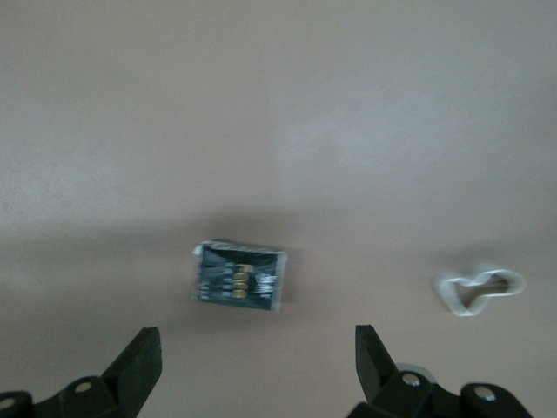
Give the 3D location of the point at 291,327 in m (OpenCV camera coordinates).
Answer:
(0.011, 0.112, 0.321)

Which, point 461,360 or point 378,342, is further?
point 461,360

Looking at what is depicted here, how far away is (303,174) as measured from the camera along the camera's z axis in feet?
1.004

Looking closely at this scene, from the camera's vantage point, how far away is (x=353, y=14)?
290 millimetres

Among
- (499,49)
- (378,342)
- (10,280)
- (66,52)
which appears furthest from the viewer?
(10,280)

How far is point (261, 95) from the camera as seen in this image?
30.1 centimetres

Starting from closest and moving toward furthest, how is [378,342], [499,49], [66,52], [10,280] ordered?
[378,342] → [499,49] → [66,52] → [10,280]

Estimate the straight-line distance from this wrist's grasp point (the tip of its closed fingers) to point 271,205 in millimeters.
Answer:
160

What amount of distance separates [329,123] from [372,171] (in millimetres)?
58

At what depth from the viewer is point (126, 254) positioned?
0.323 m

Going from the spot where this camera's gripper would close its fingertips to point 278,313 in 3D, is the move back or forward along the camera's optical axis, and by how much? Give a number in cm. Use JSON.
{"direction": "forward", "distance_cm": 15.7}

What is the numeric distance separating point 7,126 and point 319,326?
352 millimetres

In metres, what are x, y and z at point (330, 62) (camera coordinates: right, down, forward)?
(0.044, -0.130, 0.295)

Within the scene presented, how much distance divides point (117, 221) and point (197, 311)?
115 millimetres

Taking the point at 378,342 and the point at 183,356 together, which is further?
the point at 183,356

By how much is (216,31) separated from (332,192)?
6.95 inches

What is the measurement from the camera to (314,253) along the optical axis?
313 millimetres

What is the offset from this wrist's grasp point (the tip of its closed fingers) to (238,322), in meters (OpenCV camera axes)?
(-0.030, 0.048, 0.160)

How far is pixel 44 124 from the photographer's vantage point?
31.4 cm

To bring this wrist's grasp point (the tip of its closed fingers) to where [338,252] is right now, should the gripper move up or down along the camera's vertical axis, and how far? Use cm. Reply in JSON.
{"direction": "up", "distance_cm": 2.1}

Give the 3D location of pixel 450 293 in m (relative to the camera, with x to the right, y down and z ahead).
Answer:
(0.157, 0.076, 0.309)

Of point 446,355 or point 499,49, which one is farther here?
point 446,355

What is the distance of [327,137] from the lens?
0.989 feet

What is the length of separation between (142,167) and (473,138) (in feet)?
0.985

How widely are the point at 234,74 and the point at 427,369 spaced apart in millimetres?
328

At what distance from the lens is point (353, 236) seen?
309 mm

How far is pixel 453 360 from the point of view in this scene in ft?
1.032
